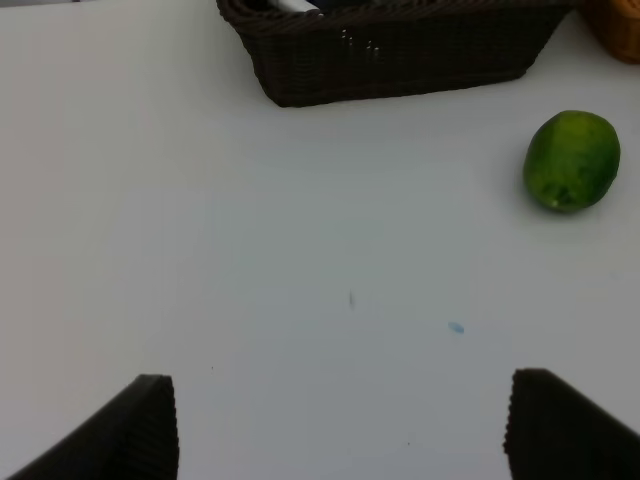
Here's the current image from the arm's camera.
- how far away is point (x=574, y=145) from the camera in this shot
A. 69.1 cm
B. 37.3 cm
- B
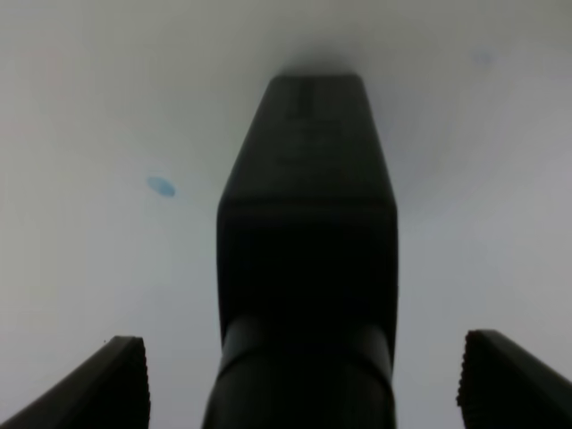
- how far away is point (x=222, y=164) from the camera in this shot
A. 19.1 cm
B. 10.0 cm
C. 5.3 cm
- A
